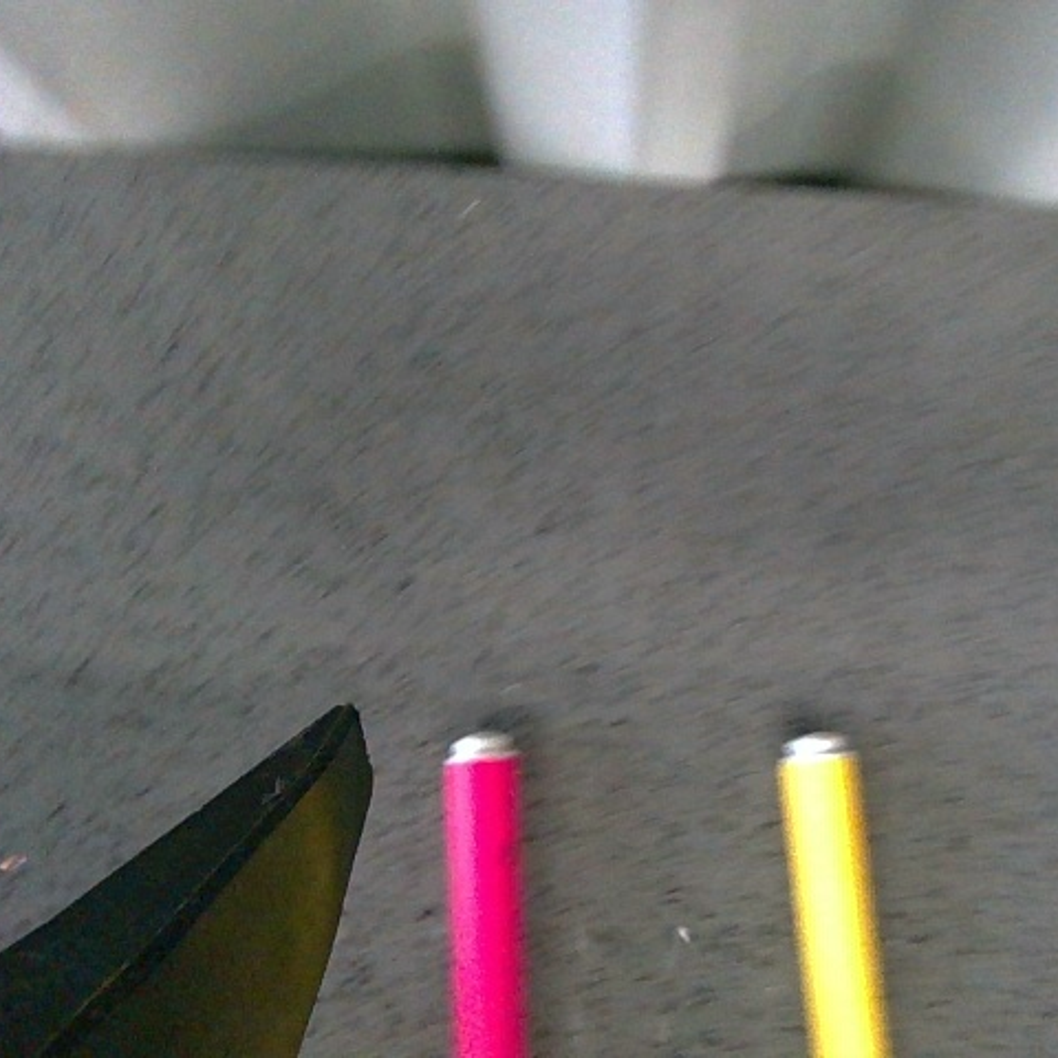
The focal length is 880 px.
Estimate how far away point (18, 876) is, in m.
0.183
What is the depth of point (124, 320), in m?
0.207
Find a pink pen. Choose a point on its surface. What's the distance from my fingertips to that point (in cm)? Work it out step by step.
Where the fingertips would meet: pixel (708, 737), depth ~ 10.0 cm
Pink pen: pixel (486, 761), depth ~ 18.7 cm
Forward = object depth - fingertip depth = 18.7 - 10.0 = 8.7 cm
Right of the fingertips ~ -4.1 cm
Down from the fingertips ~ 2.5 cm
Straight-line distance = sqrt(forward**2 + right**2 + down**2) = sqrt(8.7**2 + (-4.1)**2 + 2.5**2) = 9.9 cm
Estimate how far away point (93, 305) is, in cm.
20.8
